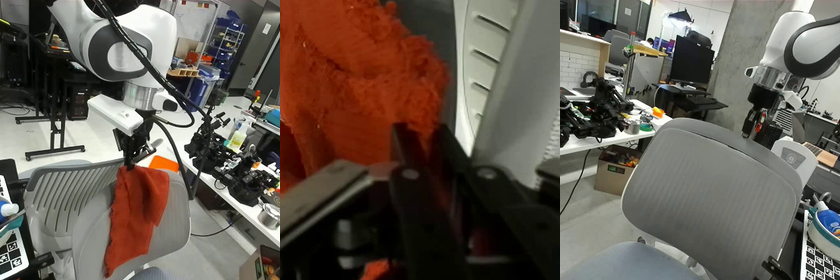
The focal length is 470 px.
distance from camera to the surface at column 466, row 158?
A. 70 centimetres B. 32 centimetres C. 152 centimetres D. 15 centimetres
D. 15 centimetres
Tell me the distance from the camera to the surface at column 513, row 225.
A. 11 centimetres B. 5 centimetres
A. 11 centimetres
I'm wondering how far the surface at column 370, row 257 is from the surface at column 334, row 223. Report lengths in centimeters. A rough figure will do.
2 centimetres
Depth reading at the surface at column 507, row 222?
A. 11 centimetres B. 6 centimetres
A. 11 centimetres
Which sits further from the lens, the surface at column 334, row 223 or the surface at column 433, row 279?
A. the surface at column 433, row 279 B. the surface at column 334, row 223
B. the surface at column 334, row 223
